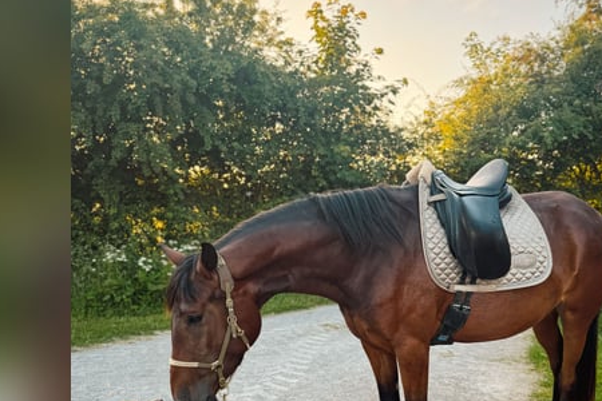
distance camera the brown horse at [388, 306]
2.27 m
